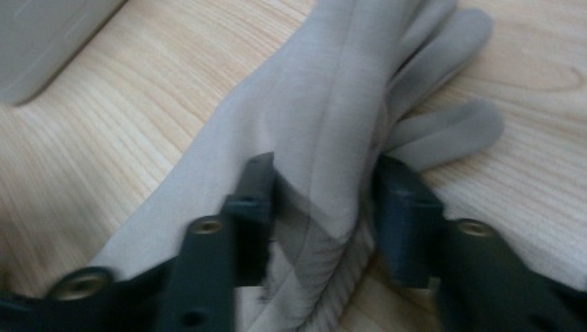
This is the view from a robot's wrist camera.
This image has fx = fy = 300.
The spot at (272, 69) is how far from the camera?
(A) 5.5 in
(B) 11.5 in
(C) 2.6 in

(A) 5.5 in

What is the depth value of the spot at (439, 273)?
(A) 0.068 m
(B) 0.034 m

(A) 0.068 m

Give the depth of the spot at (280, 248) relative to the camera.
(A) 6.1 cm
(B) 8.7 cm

(B) 8.7 cm

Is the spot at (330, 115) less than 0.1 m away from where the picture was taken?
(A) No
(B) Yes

(B) Yes

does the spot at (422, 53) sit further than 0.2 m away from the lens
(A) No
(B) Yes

(A) No

